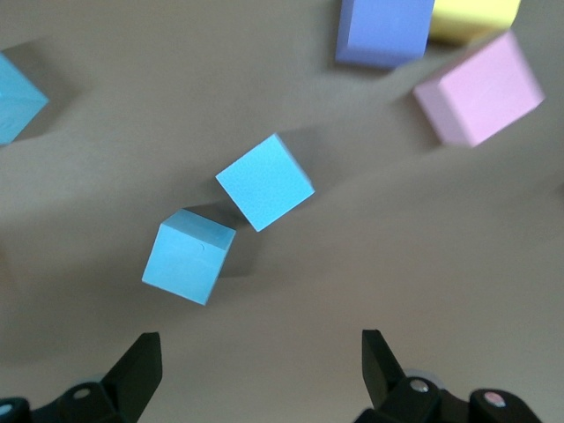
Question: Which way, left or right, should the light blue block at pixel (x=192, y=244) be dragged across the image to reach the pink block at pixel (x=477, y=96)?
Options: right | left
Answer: right

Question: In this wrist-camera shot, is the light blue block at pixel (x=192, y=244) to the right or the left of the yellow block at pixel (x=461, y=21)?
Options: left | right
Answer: left

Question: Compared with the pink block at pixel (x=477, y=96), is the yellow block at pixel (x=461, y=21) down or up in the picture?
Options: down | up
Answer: up

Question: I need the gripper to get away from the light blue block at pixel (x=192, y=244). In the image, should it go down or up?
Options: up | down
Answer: down

